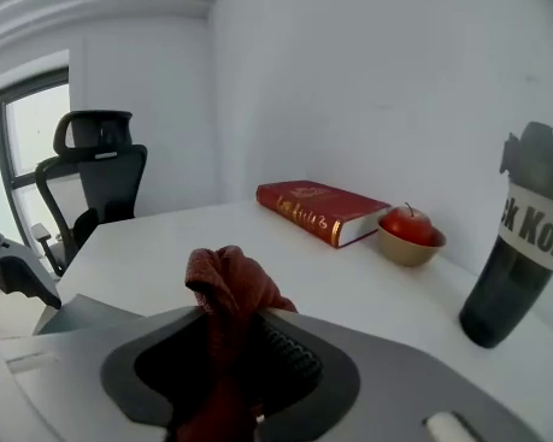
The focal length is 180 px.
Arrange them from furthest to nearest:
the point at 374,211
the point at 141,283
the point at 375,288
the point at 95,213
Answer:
the point at 95,213 > the point at 374,211 > the point at 375,288 > the point at 141,283

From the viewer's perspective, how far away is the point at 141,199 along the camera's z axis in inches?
45.97

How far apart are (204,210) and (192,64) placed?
1.363 m

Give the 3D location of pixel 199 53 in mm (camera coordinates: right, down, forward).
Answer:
(-515, -1302, 1015)

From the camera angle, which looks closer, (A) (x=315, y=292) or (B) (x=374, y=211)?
(A) (x=315, y=292)

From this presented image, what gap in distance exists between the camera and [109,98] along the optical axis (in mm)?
785

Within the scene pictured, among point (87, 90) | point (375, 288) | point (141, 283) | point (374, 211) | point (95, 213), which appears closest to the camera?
point (141, 283)

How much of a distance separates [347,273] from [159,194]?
56.79 inches

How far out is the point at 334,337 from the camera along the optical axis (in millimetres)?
72

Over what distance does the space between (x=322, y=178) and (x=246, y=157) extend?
51.9 centimetres

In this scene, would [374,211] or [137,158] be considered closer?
[374,211]

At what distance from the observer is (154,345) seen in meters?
0.052

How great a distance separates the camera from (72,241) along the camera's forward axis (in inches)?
19.31

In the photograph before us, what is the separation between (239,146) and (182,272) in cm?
89.1

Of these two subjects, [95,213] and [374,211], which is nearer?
[374,211]

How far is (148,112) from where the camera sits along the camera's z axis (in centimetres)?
98.8

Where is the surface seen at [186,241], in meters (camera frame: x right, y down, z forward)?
(-0.162, 0.038, 0.300)

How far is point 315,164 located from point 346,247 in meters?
0.313

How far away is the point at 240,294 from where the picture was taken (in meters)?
0.100

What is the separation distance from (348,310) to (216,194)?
4.777ft

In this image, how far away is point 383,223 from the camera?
29.1 centimetres

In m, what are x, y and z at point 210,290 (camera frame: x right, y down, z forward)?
(-0.035, 0.038, 0.090)

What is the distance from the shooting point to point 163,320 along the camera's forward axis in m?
0.070
